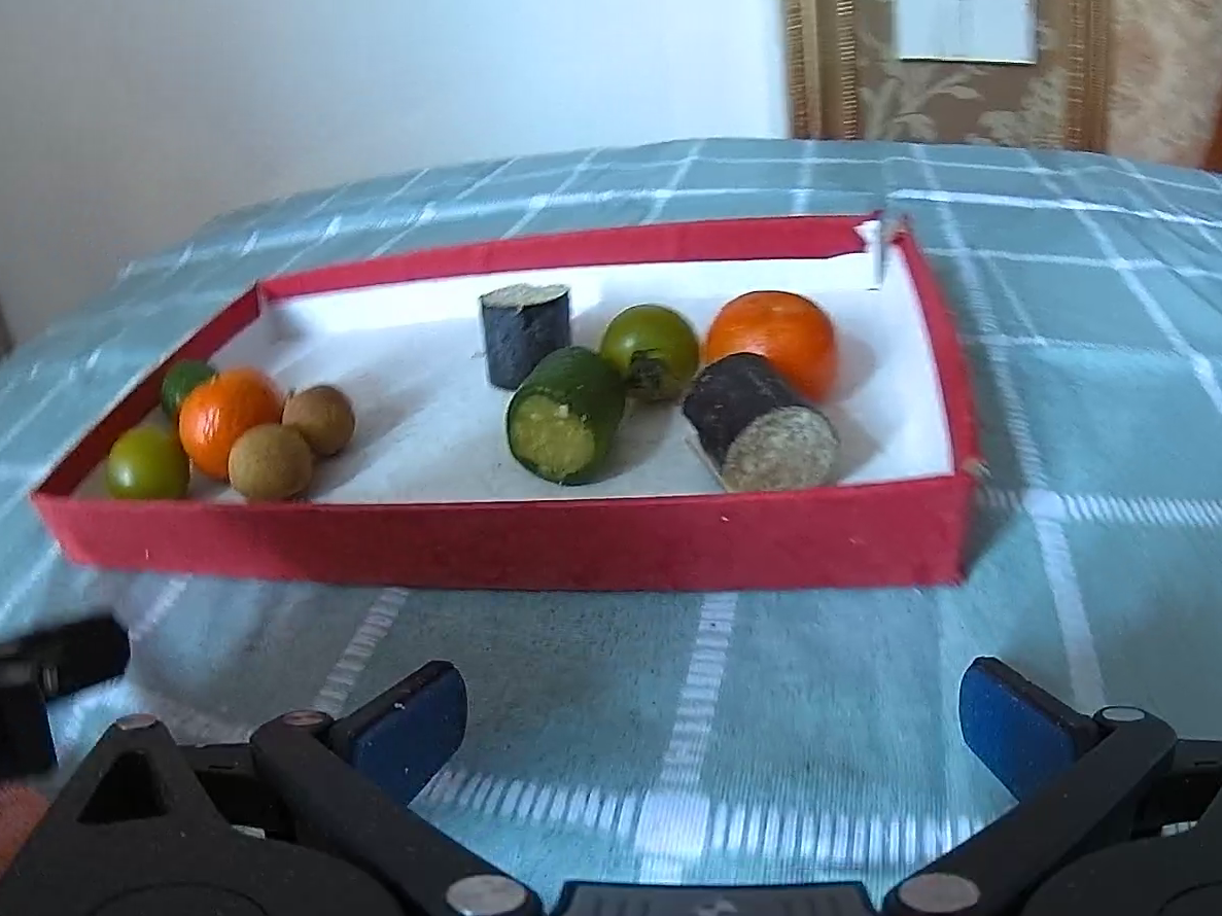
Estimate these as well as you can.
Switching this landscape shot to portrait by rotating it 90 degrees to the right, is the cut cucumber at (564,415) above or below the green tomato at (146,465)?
below
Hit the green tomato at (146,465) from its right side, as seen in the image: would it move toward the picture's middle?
no
